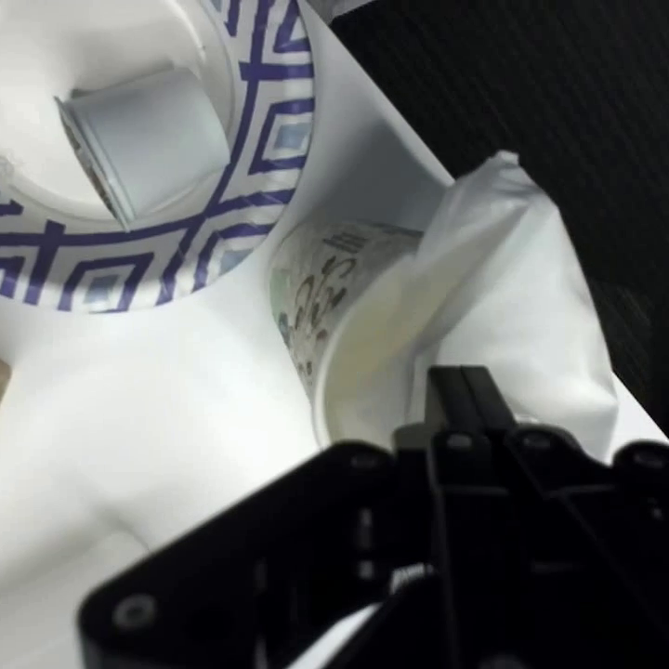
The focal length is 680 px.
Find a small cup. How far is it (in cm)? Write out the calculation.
Pixel: (143, 128)
Opposite edges: (85, 169), (209, 99)
Span in pixels = √((209 - 85)² + (169 - 99)²) = 142 px
Physical span ≈ 4.7 cm
Distance from the camera = focal length × physical span / span in pixels = 680 × 4.7 / 142 = 22.5 cm
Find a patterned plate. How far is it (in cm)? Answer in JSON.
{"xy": [64, 266], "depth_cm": 24.6}
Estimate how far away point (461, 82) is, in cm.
109.9
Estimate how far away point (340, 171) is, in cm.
28.3
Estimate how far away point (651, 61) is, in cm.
115.1
